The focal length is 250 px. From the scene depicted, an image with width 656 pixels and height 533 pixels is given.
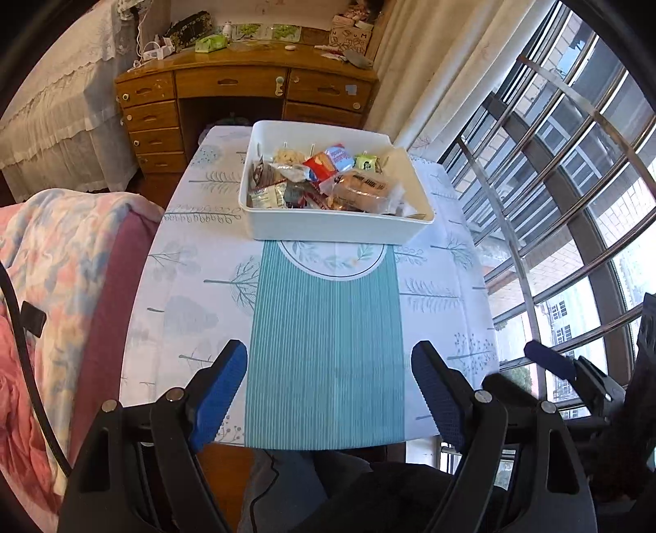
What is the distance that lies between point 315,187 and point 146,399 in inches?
16.45

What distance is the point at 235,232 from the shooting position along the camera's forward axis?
15.75 inches

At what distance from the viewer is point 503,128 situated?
1.597 ft

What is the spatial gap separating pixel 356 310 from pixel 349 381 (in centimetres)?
10.9

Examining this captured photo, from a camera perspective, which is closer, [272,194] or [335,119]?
[272,194]

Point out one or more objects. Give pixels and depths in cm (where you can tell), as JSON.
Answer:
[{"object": "wooden desk", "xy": [246, 94], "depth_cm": 79.5}, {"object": "printed tablecloth", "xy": [324, 340], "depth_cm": 35.4}, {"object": "snacks", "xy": [328, 181], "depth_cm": 36.9}, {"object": "green packet", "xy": [366, 162], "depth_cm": 47.7}, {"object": "quilt", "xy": [62, 254]}, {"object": "table", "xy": [443, 295], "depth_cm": 43.3}]

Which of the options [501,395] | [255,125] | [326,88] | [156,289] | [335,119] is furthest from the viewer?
[335,119]

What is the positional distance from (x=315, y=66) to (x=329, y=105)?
0.625 ft

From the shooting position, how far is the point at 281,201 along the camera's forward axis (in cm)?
37.1

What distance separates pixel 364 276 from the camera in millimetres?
414

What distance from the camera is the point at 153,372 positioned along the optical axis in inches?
10.89

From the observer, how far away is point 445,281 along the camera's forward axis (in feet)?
1.47

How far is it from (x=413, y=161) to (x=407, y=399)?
0.58 metres

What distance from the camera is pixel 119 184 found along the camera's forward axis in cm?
99.0

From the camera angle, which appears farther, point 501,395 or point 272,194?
point 272,194

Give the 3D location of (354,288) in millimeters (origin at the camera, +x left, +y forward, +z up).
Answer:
(-45, 401, -17)

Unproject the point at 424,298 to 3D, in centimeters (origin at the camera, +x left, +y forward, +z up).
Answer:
(-17.2, 42.1, -3.6)

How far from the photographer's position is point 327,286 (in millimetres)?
391
